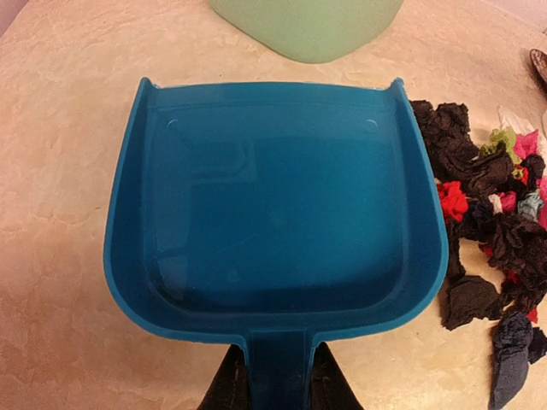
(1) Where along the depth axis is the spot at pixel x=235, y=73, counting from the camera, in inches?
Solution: 9.9 inches
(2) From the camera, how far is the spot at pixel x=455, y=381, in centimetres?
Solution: 17.3 centimetres
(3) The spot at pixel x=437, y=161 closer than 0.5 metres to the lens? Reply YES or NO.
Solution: YES
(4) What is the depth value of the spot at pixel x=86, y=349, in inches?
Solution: 6.3 inches
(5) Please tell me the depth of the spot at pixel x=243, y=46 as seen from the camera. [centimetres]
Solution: 26.6 centimetres
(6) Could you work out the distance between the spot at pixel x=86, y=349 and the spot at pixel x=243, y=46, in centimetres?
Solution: 29.0 centimetres
